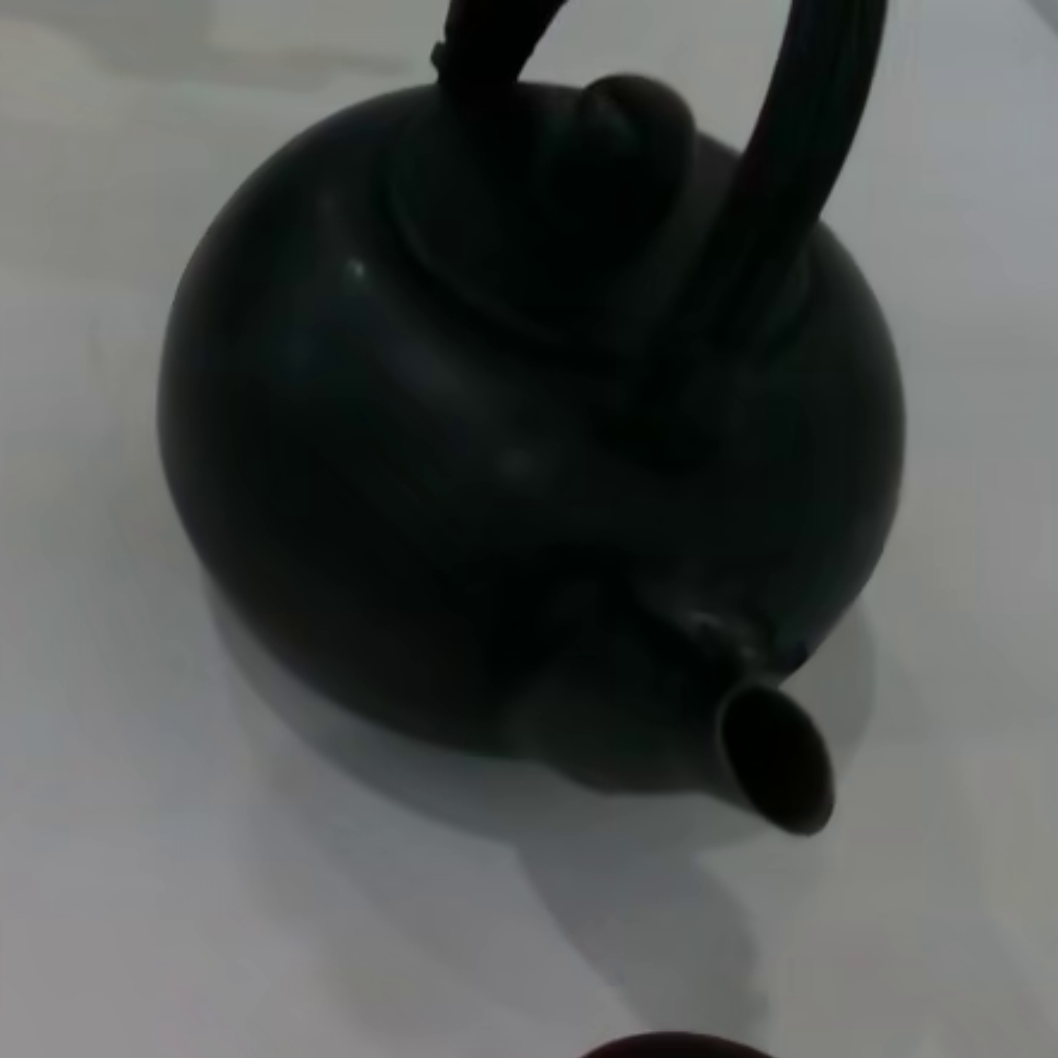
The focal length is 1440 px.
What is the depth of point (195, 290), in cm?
23.9
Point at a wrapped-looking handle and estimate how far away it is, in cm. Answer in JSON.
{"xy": [800, 111], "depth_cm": 17.2}
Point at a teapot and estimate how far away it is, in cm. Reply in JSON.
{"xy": [501, 455], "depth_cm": 20.0}
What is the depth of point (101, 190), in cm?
34.8
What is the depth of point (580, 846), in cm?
25.2
